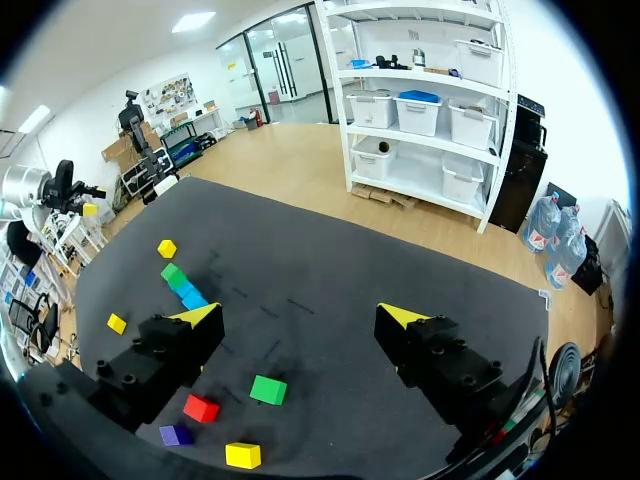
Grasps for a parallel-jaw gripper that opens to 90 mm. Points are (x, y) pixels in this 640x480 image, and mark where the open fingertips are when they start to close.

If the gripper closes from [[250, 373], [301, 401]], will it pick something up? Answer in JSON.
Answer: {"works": true}

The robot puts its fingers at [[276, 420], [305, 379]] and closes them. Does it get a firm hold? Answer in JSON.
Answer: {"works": false, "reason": "slips"}

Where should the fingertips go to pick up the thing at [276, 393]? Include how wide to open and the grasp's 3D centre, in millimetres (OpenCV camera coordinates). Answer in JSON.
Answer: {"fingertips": [[266, 411], [278, 370]], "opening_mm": 58, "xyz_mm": [-40, 187, 196]}

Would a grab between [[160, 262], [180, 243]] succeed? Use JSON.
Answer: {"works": true}

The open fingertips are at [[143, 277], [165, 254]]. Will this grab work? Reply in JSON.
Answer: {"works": false, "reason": "finger_hits_object"}

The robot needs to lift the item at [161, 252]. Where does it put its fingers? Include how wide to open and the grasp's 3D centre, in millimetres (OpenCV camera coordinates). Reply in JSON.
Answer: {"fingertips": [[161, 260], [178, 243]], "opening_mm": 60, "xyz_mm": [-321, 44, 420]}

